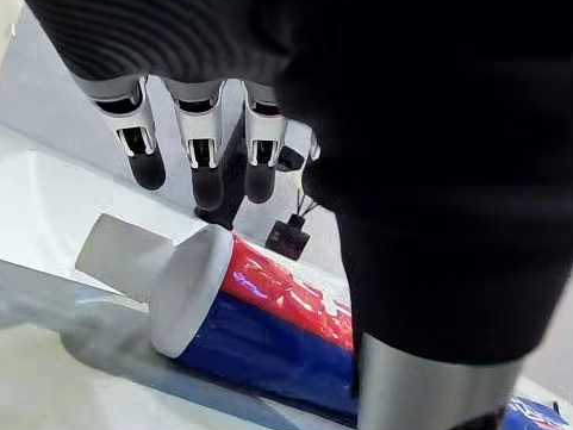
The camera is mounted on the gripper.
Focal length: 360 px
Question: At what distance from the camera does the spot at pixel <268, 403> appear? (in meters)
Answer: Approximately 0.118 m.

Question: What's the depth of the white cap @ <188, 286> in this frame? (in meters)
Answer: The camera is 0.104 m from the white cap @ <188, 286>.

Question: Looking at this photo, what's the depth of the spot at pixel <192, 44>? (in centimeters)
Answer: Approximately 6.8 cm.

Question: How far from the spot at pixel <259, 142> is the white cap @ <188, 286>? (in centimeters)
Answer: ~9.0 cm

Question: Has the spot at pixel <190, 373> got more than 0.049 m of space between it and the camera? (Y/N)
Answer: Y.

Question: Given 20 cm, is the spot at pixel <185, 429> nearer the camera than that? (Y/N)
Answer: Y.

